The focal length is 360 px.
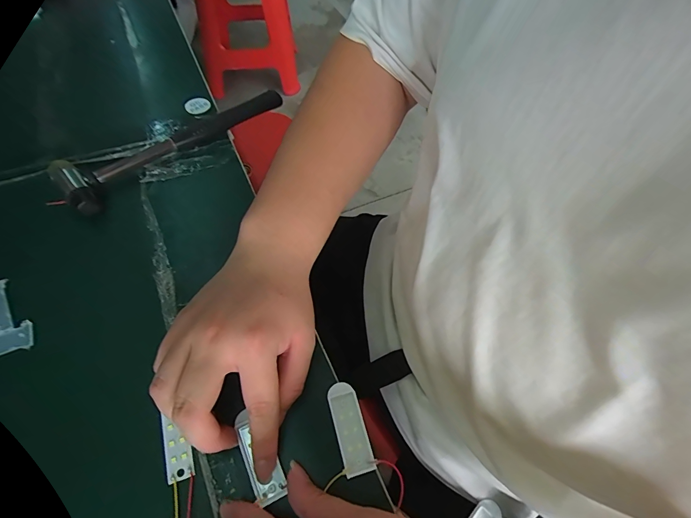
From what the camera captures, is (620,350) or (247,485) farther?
(247,485)

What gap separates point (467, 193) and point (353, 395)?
158mm

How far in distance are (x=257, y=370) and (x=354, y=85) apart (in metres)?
0.24

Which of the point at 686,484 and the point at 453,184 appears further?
the point at 453,184

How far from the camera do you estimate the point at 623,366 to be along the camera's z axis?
0.16 metres

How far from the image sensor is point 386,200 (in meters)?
0.51

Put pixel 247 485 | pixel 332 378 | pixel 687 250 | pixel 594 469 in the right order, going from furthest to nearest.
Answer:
1. pixel 332 378
2. pixel 247 485
3. pixel 594 469
4. pixel 687 250

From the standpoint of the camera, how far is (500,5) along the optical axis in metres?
0.18

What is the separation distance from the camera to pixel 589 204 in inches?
6.39

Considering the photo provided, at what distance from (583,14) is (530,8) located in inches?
1.12

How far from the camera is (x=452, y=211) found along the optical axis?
244mm

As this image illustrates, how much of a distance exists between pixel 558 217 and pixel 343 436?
186 mm

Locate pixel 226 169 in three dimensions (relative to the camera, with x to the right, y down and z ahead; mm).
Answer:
(-121, -91, 369)

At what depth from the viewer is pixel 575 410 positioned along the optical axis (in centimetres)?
18.7

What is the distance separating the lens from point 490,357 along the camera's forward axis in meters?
0.22

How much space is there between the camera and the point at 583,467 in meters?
0.21

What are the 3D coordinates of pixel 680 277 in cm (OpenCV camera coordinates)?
(12.0, 0.7, 13.0)

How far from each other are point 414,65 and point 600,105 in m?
0.19

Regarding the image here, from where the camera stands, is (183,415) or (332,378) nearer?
(183,415)

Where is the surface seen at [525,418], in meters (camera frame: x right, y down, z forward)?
(0.103, 0.092, 0.208)

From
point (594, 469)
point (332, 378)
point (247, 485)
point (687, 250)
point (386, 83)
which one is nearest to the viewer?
point (687, 250)

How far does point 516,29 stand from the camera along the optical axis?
0.17m

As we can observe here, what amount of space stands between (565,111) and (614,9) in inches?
1.47
